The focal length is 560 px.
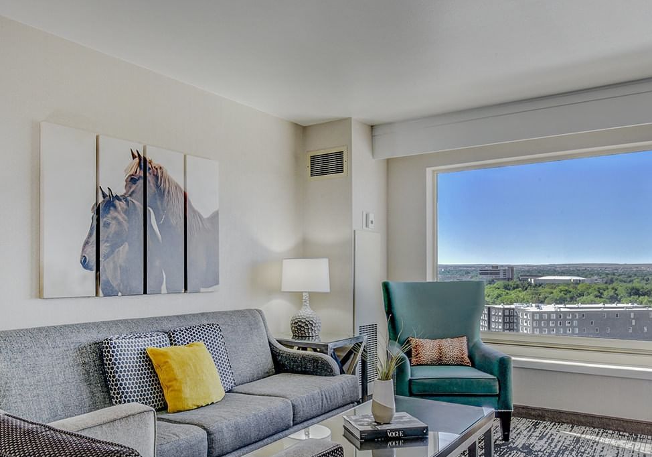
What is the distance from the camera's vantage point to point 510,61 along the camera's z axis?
11.7ft

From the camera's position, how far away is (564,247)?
15.3 feet

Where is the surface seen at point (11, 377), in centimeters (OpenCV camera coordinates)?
(-141, 67, 240)

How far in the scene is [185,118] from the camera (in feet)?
12.6

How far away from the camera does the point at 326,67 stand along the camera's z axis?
3.60m

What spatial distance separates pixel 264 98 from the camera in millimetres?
4198

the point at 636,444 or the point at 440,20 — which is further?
the point at 636,444

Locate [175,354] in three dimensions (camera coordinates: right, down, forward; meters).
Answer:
(-0.81, 0.68, 2.93)

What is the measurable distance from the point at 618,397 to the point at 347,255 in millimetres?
2302

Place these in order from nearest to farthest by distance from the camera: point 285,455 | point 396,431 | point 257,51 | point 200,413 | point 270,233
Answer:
1. point 285,455
2. point 396,431
3. point 200,413
4. point 257,51
5. point 270,233

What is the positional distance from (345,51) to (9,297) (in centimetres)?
227

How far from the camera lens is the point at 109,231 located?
10.5 ft

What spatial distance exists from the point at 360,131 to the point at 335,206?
0.69 meters

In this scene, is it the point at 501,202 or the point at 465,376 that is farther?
the point at 501,202

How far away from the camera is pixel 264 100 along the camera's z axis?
424 centimetres

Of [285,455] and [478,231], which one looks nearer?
[285,455]

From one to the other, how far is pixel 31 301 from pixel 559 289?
12.9 ft

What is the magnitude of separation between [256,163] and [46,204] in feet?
6.10

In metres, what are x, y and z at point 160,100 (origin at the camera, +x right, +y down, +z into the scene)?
(-1.08, -0.82, 3.66)

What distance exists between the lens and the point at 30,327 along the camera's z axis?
2822mm

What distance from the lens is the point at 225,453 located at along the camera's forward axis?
2.60 metres

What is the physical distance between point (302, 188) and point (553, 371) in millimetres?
2544

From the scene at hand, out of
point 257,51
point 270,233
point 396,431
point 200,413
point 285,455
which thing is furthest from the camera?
point 270,233
